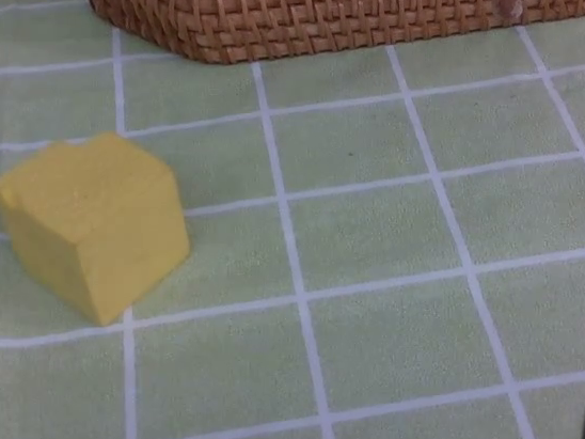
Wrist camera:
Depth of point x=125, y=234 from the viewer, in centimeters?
Maybe 25.2 cm.
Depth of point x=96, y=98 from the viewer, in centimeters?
Maybe 33.0 cm.
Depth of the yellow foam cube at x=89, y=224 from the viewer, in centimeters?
Maybe 24.3 cm.
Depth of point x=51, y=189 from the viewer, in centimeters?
Maybe 25.1 cm.
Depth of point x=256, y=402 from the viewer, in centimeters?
Maybe 24.4 cm.
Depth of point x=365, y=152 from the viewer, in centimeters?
Maybe 30.4 cm.
